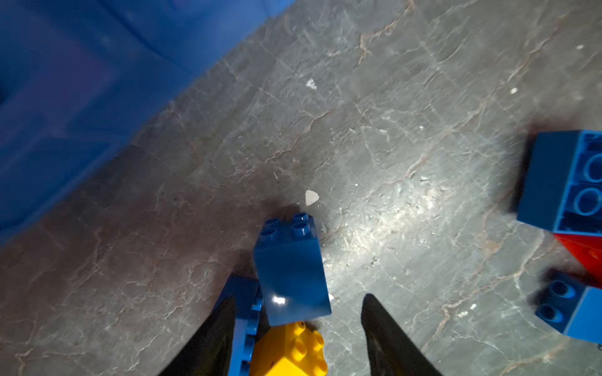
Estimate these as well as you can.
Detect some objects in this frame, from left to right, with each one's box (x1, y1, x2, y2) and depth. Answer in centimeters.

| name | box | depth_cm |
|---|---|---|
| blue toy block | [214, 275, 263, 376] | 12.3 |
| yellow toy block | [250, 321, 328, 376] | 11.4 |
| blue toy block | [253, 213, 331, 326] | 10.0 |

